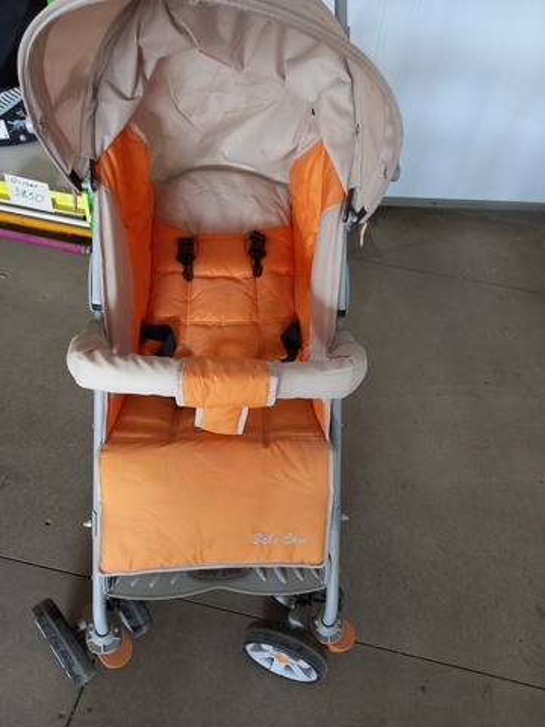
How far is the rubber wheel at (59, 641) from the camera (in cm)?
98.3
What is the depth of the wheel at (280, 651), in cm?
100.0
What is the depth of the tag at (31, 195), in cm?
198.0
